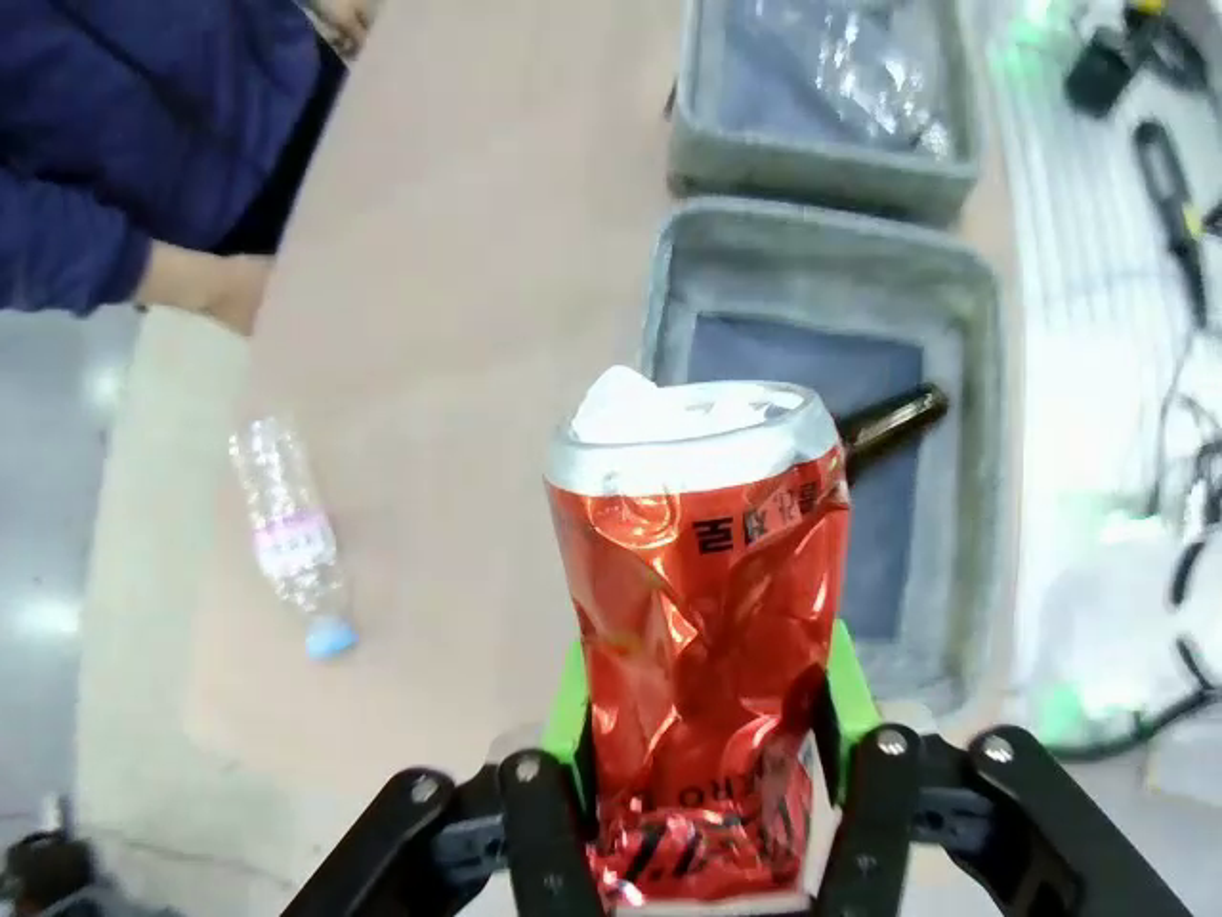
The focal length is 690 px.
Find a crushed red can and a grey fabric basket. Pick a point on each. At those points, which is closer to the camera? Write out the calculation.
Crushed red can: pixel (701, 535), depth ≈ 10.0 cm
Grey fabric basket: pixel (715, 157), depth ≈ 42.0 cm
Comparison: 10.0 < 42.0
Closer to the camera: crushed red can
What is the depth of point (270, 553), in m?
0.412
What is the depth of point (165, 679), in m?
1.391
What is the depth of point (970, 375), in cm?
42.7
